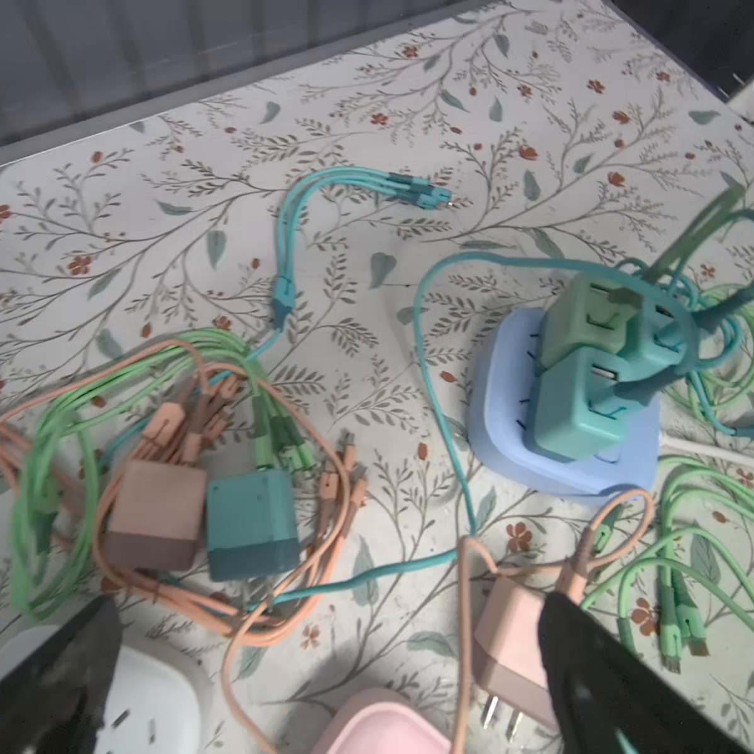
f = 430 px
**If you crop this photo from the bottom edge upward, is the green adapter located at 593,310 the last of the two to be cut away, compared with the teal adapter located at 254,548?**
yes

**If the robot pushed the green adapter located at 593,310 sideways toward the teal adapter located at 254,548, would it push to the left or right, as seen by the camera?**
left

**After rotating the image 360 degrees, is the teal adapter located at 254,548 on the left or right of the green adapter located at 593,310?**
left

